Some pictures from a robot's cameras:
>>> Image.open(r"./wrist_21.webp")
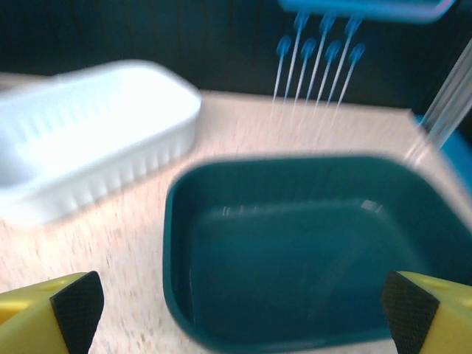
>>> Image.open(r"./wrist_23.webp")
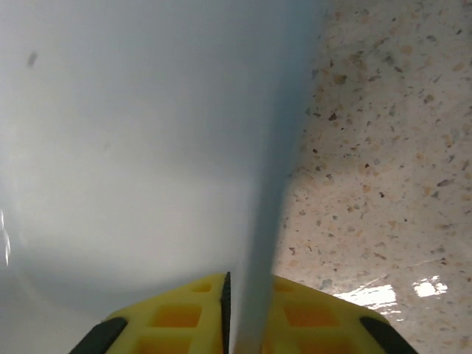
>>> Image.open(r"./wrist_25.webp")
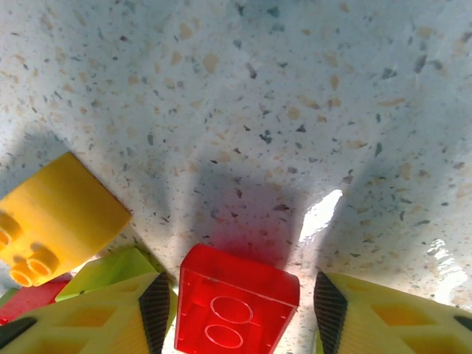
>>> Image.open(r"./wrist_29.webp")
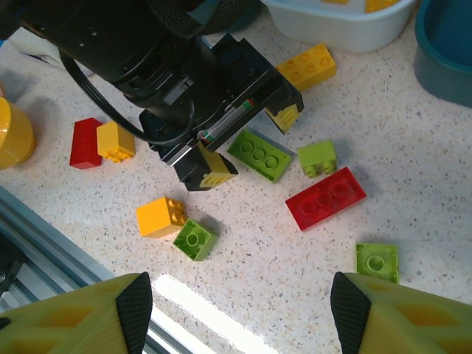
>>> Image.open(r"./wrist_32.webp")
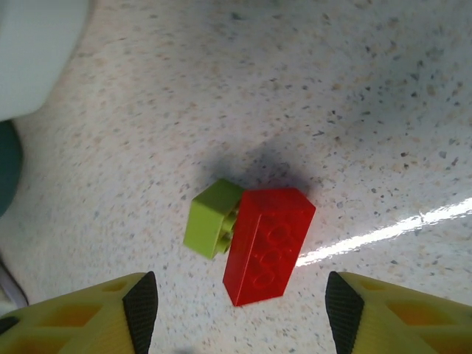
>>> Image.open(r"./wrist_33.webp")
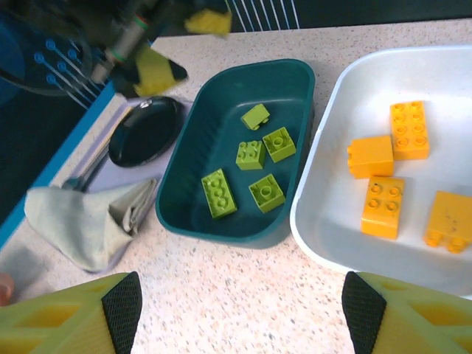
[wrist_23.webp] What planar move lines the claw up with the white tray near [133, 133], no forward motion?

4.9 centimeters left and 3.2 centimeters up, then it's aligned.

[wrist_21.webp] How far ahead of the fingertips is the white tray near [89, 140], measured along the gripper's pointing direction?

28.4 centimeters forward.

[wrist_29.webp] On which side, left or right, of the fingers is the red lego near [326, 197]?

Going by the photo, right.

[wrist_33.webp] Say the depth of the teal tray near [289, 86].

39.4 centimeters or so.

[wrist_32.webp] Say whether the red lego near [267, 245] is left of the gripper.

no

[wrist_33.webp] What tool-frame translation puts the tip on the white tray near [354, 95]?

Approximately 13.3 centimeters right, 1.3 centimeters up and 27.3 centimeters forward.

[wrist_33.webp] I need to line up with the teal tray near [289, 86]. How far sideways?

I'd say 6.9 centimeters right.

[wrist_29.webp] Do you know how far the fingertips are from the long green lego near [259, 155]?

That's about 21.8 centimeters.

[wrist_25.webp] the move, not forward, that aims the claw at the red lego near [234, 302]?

Roughly 0.2 centimeters left and 0.1 centimeters down.

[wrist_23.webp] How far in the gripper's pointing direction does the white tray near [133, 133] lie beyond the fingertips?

Approximately 6.1 centimeters.

